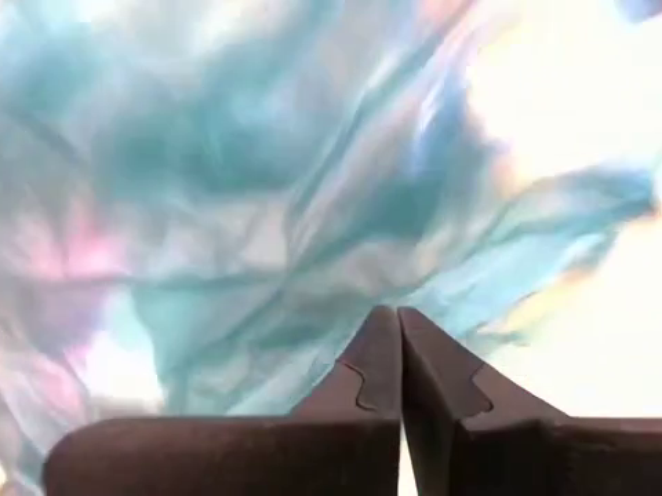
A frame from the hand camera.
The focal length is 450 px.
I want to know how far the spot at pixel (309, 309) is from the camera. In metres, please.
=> roughly 0.237 metres
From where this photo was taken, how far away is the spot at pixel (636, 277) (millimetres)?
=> roughly 272 millimetres
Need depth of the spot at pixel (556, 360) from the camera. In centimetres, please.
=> roughly 25.7 centimetres
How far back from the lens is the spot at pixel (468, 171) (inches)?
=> roughly 10.4 inches
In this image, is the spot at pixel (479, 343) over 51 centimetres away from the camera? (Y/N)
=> N
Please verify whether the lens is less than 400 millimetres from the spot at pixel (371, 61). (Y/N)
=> Y
